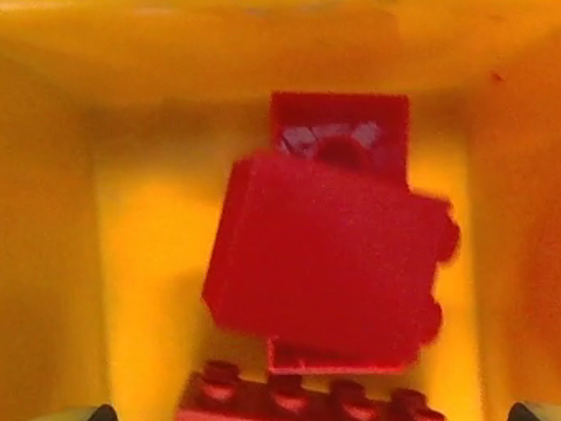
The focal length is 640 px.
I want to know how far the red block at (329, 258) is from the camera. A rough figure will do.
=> ~114 millimetres
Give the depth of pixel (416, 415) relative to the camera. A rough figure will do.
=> ~143 millimetres
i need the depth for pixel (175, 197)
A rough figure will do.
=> ~166 millimetres
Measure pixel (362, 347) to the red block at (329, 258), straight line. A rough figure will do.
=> ~17 millimetres
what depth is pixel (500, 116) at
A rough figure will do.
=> ~144 millimetres
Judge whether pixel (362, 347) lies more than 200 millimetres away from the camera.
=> nope
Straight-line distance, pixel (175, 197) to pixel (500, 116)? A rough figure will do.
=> ~82 millimetres
